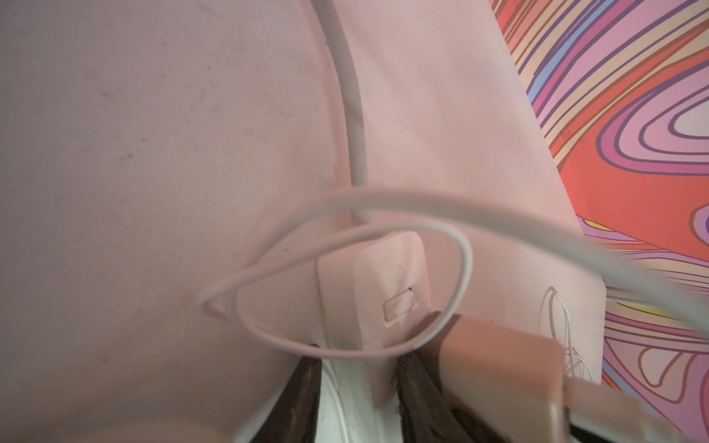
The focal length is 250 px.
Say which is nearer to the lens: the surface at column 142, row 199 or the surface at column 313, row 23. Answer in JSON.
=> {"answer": "surface at column 142, row 199"}
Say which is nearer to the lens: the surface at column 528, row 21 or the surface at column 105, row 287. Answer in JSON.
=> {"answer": "surface at column 105, row 287"}
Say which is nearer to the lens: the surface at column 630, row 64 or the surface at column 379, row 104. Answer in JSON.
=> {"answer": "surface at column 379, row 104"}
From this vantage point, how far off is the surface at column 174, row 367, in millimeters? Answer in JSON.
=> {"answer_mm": 73}
